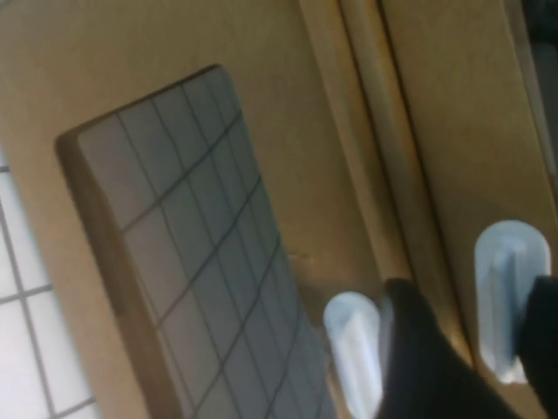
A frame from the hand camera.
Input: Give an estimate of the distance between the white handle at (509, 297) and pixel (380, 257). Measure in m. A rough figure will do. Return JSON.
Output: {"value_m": 0.03}
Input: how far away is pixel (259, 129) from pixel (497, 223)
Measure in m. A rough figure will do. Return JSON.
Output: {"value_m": 0.06}
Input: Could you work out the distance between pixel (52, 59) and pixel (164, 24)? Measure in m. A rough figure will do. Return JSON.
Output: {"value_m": 0.05}
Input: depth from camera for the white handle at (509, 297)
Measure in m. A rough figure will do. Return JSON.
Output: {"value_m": 0.12}
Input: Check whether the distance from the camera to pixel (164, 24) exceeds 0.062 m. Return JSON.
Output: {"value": true}
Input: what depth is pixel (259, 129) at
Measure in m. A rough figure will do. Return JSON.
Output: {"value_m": 0.14}
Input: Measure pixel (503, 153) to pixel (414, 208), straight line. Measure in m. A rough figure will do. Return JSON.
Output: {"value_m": 0.02}
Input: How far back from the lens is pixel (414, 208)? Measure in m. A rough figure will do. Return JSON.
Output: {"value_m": 0.13}
